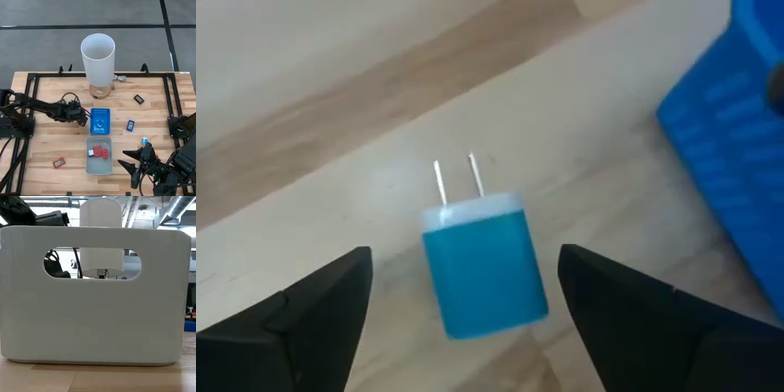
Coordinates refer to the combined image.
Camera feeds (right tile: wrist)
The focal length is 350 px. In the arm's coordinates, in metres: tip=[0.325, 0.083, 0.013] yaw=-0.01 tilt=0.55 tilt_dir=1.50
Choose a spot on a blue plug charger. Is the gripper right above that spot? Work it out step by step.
Blue plug charger: pixel (485, 267)
Going straight down, the gripper lands at: (470, 261)
Gap right in the image ~ 0.003 m
Gap up in the image ~ -0.002 m
Image right, in the arm's axes = (cos(yaw), sin(yaw)) = (cos(-0.01), sin(-0.01)) = (1.000, -0.010)
Image up, in the arm's axes = (-sin(yaw), cos(yaw)) = (0.010, 1.000)
Move = gap right * image right + gap up * image up = 0.003 * (1.000, -0.010) + (-0.002) * (0.010, 1.000) = (0.003, -0.002) m
Target = tip + move = (0.325, 0.083) + (0.003, -0.002) = (0.328, 0.081) m
Distance to move = sqrt(0.003**2 + (-0.002)**2) = 0.004 m
Lined up (within 0.02 m)? 0.004 < 0.02, so yes
